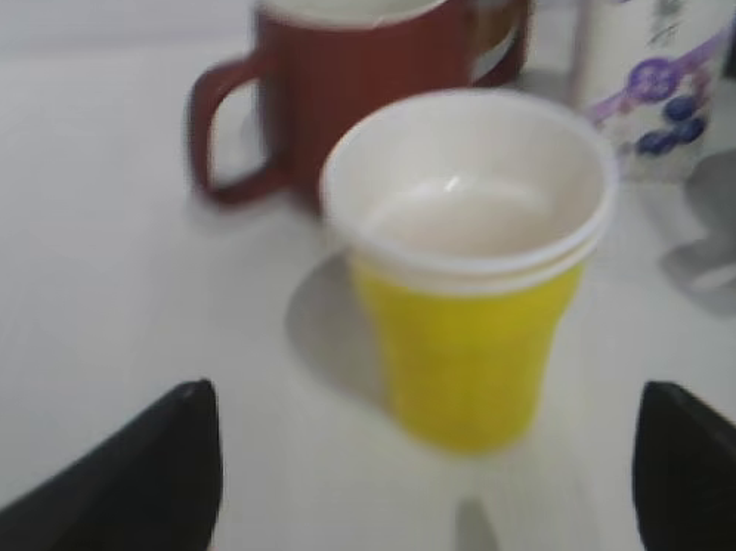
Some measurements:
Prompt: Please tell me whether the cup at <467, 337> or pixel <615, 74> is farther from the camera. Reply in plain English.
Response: Of the cup at <467, 337> and pixel <615, 74>, the one farther from the camera is pixel <615, 74>.

